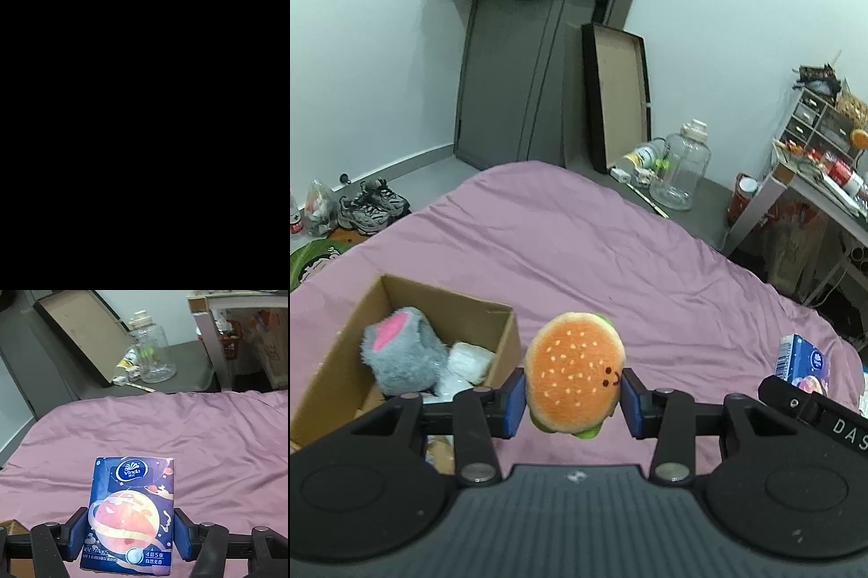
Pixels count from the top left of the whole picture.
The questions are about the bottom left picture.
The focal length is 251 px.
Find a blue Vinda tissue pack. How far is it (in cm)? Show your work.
Location: (131, 513)
Endpoints: (88, 511), (174, 518)
Size in pixels = √((174 - 88)² + (518 - 511)²) = 86 px
Actual size ≈ 4.3 cm
Depth = focal length × actual size / size in pixels = 251 × 4.3 / 86 = 12.5 cm
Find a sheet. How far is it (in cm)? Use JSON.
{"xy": [223, 449], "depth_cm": 41.1}
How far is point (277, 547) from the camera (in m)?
0.075
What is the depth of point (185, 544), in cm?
9.7
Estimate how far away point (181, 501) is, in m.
0.364
